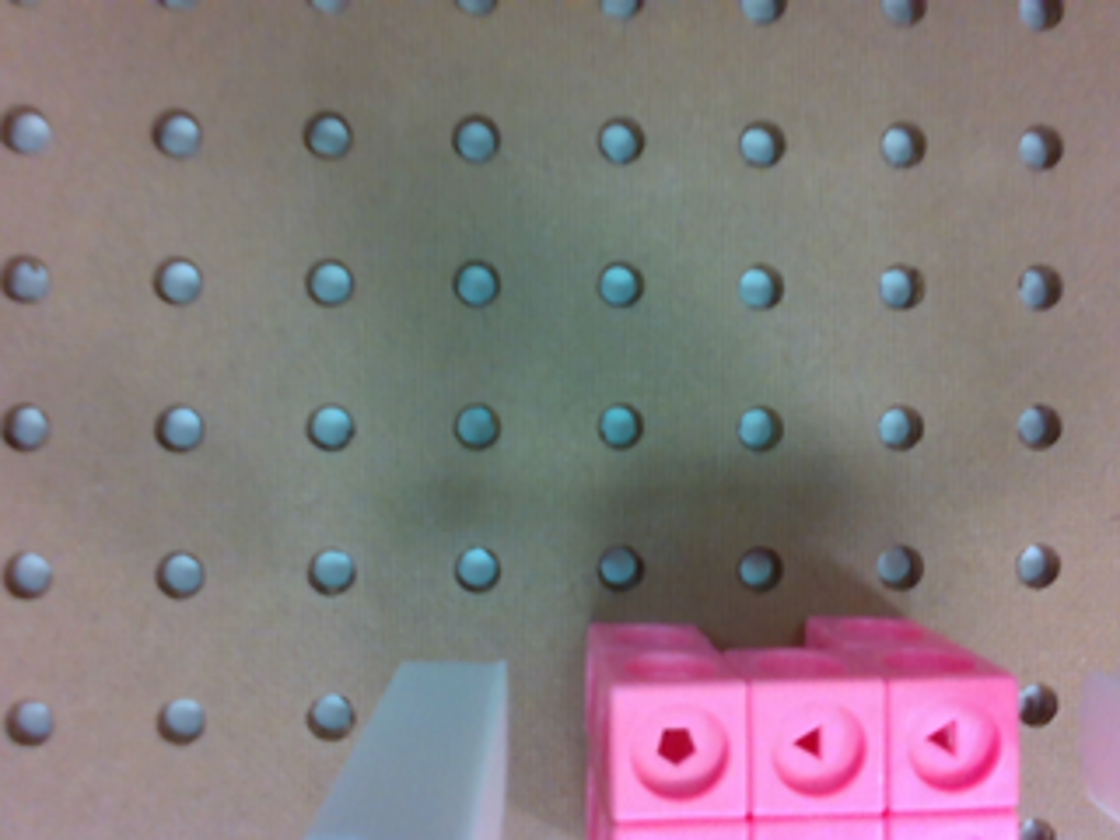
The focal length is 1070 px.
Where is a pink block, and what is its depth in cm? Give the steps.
Location: (817, 705)
Edges: (750, 731), (883, 731)
Size in pixels = 883 - 750 = 133 px
Physical size ≈ 1.8 cm
Depth = focal length * physical size / size in pixels = 1070 * 1.8 / 133 = 14.5 cm
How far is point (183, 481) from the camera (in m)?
0.175
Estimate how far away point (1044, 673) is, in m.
0.185
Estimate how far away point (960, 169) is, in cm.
18.3
